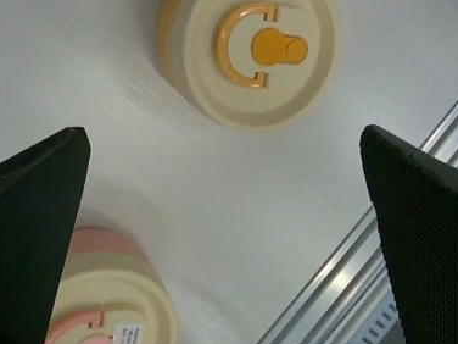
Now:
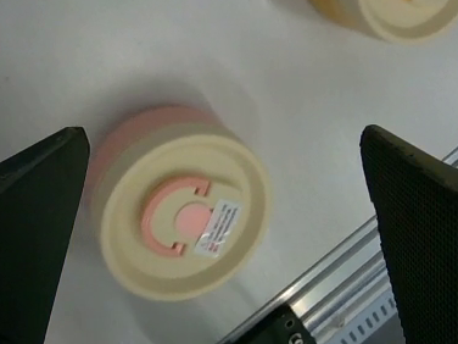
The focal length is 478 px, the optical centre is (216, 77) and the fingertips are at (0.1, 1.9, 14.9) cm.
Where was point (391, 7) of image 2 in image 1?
[247, 98]
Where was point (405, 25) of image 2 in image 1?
[263, 110]
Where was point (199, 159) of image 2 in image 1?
[93, 292]
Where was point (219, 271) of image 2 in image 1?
out of view
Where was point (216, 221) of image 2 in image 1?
out of view
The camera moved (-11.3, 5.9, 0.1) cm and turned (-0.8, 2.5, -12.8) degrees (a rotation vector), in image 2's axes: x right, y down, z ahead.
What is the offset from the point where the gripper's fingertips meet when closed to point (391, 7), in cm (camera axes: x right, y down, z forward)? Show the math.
Match in image 1: (247, 98)
Lens distortion: small
With the camera's turn undone = (247, 98) rotated by (0.8, -2.5, 12.8) degrees = (222, 95)
Shift in x = 222 - 391 = -169 px
Pixels from centre = 222 - 216 = 6 px
Depth = (focal length · move right - pixels from centre · move ahead) / shift = (478 · (-11.3) - 6 · 0.1) / (-169) = (-5401.4 - 0.6) / (-169) = -5402 / (-169) = 32.0 cm
Right of the camera = (x - centre x) · depth / focal length = (391 - 216) · 32.0 / 478 = 11.7 cm
Down from the camera = (y - centre y) · depth / focal length = (7 - 77) · 32.0 / 478 = -4.7 cm
From the fingertips = (right, down, depth) - fingertips = (11.7, -4.7, 32.0) - (0.1, 1.9, 14.9) = (11.6, -6.6, 17.1) cm
If I closed now, would that point be between the fingertips? no
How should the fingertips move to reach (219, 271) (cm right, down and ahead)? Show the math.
Match in image 1: out of view, so can't triangulate
Depth by eye ≈ 31.8 cm
Right of the camera = (x - centre x) · depth / focal length = (219 - 216) · 31.8 / 478 = 0.2 cm
Down from the camera = (y - centre y) · depth / focal length = (271 - 77) · 31.8 / 478 = 12.9 cm
From the fingertips = (right, down, depth) - fingertips = (0.2, 12.9, 31.8) - (0.1, 1.9, 14.9) = (0.1, 11.0, 16.9) cm
If I closed now, would that point be between the fingertips? no
